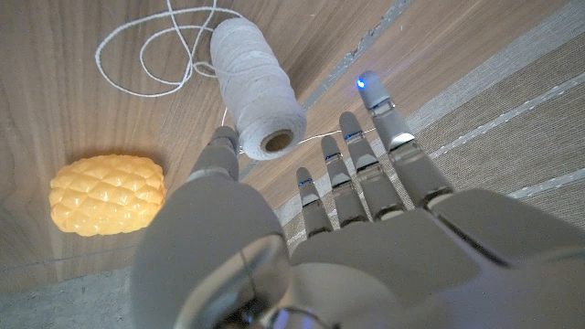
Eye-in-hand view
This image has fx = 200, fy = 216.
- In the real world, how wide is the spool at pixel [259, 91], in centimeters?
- about 4.9 cm
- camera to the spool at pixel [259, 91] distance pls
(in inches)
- about 5.2 in
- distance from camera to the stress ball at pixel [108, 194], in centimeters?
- about 20.7 cm
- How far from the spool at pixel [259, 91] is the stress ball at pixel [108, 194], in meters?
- about 0.196 m
